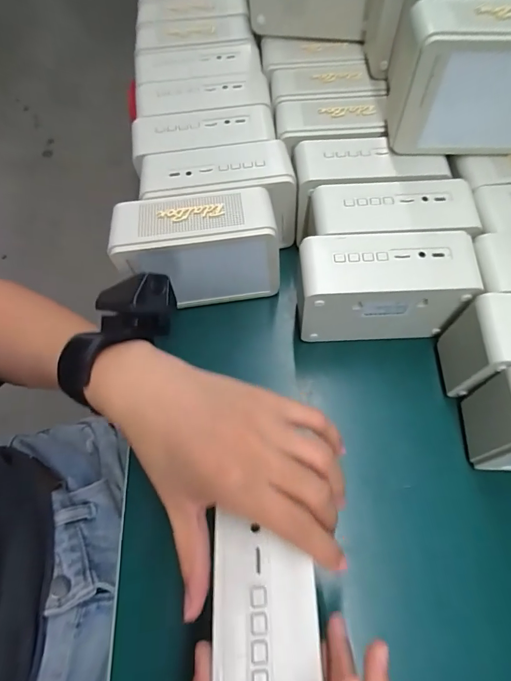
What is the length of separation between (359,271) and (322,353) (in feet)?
0.366

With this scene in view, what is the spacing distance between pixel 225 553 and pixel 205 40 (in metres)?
0.493

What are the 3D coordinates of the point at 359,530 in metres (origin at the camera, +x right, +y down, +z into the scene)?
(0.083, 0.146, 0.332)

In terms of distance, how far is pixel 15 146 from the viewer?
1511mm

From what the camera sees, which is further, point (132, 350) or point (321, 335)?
point (321, 335)

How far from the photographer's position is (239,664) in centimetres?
22.0

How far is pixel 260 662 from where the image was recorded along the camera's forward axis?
0.218 meters

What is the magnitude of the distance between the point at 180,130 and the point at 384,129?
0.196 metres

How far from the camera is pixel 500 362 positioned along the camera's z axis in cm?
27.3

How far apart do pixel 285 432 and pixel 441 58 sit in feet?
0.920

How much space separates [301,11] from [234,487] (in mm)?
466

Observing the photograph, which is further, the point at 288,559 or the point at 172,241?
the point at 172,241

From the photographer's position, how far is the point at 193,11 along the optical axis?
1.486 ft

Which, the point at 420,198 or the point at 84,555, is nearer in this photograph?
the point at 420,198

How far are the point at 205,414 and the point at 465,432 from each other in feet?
0.770

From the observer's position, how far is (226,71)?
404 mm

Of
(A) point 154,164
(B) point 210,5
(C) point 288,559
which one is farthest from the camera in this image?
(B) point 210,5

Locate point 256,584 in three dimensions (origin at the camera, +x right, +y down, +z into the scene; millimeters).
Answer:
(2, 127, 231)

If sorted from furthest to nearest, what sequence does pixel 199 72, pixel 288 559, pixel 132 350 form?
1. pixel 199 72
2. pixel 132 350
3. pixel 288 559

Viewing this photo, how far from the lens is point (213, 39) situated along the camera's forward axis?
16.83 inches

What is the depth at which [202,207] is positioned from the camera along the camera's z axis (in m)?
0.337

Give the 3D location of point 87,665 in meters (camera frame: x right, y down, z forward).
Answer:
(-0.133, 0.257, 0.365)

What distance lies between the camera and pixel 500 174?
12.95 inches
